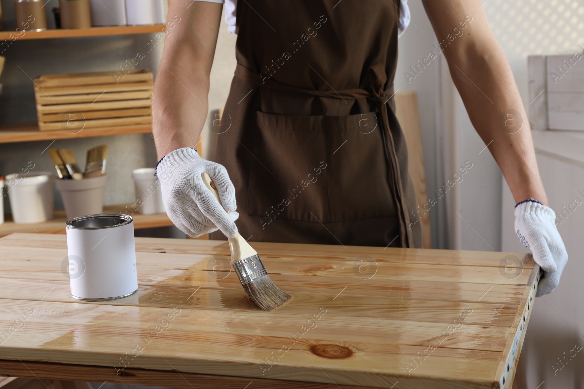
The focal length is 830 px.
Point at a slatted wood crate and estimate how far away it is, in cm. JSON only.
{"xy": [93, 100], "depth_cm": 223.4}
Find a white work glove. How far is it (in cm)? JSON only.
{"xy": [542, 242], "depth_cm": 128.3}
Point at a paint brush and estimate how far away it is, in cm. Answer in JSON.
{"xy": [252, 268], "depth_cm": 119.7}
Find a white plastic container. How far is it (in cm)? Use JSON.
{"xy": [102, 256], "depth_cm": 118.2}
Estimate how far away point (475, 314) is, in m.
1.126
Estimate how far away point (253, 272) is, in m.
1.193
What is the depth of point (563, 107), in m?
1.844
